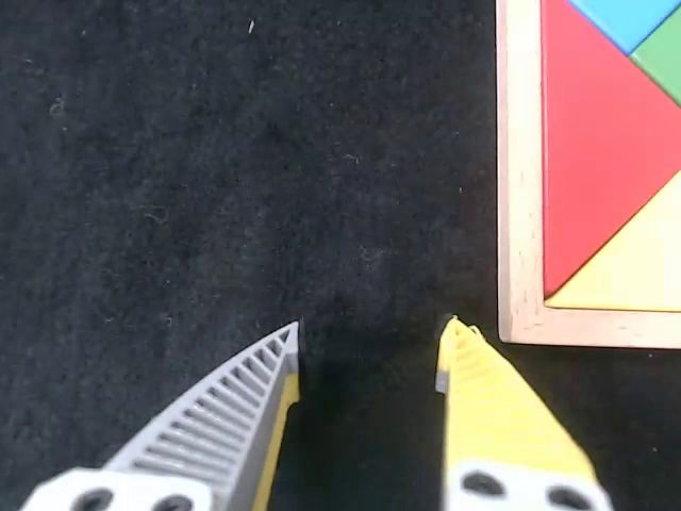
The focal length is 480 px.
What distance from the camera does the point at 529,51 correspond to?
5.65 inches

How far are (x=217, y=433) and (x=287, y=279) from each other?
0.058 meters

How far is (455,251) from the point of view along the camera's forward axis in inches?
5.55

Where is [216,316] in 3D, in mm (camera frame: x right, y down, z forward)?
(-32, 19, 136)

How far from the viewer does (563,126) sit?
0.460ft

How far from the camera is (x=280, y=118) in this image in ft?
0.473

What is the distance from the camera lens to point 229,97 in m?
0.145

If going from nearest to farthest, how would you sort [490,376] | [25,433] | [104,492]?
[104,492]
[490,376]
[25,433]

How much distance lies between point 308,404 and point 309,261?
1.56 inches

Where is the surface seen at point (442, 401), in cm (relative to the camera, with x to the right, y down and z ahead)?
(3.1, 4.2, 13.5)

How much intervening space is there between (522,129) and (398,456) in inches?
3.89

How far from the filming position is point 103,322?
0.444ft

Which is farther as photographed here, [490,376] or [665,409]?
[665,409]

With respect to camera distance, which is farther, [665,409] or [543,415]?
[665,409]

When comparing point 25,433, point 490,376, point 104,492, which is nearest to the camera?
point 104,492

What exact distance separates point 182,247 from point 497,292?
91mm

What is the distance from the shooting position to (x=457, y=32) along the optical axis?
15.0 cm

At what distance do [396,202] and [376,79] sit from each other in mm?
39

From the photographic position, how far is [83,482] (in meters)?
0.070

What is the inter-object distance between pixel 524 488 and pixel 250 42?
13.4 centimetres

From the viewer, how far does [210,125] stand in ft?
0.470

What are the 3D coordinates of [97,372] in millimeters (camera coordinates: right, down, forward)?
(-64, 34, 134)

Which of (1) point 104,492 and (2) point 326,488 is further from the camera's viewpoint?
(2) point 326,488
